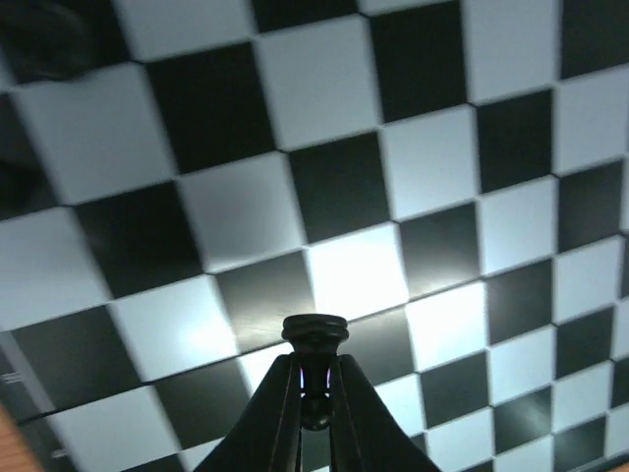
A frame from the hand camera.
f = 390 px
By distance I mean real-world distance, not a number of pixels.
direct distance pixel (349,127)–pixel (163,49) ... 5.6 cm.
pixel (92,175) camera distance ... 10.6 cm.
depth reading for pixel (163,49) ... 10.1 cm.
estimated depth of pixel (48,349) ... 11.9 cm.
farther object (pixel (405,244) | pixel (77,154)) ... Pixel (405,244).
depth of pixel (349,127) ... 11.7 cm.
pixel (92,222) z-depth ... 11.0 cm.
